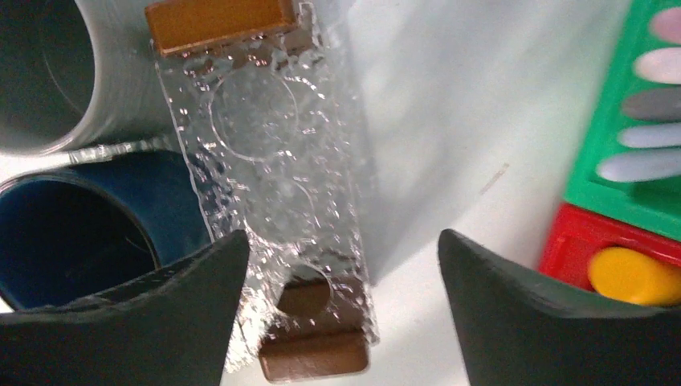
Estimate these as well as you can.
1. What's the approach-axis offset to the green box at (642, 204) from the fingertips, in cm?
2.1 cm
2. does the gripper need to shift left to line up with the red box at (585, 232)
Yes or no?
no
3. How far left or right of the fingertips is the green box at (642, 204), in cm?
right: 14.6 cm
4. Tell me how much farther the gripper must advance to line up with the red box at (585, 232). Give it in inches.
0.8 in
